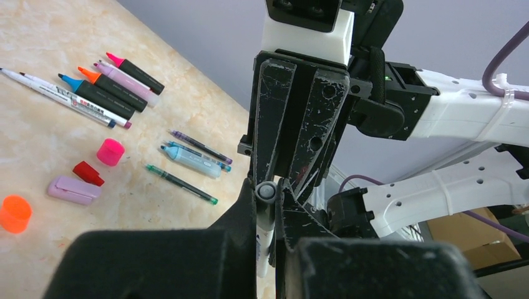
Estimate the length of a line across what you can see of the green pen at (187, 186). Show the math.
Physical size ≈ 11.7 cm
Opposite edges: (146, 165), (217, 202)
Apparent size = √((217 - 146)² + (202 - 165)²) = 80 px
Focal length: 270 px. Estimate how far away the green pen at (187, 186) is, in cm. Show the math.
Distance = focal length · physical size / apparent size = 270 · 11.7 / 80 = 39.5 cm
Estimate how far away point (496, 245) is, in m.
2.684
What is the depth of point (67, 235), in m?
0.271
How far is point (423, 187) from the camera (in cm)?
38.1
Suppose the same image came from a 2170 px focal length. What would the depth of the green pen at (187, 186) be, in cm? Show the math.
Distance = focal length · physical size / apparent size = 2170 · 11.7 / 80 = 317.4 cm
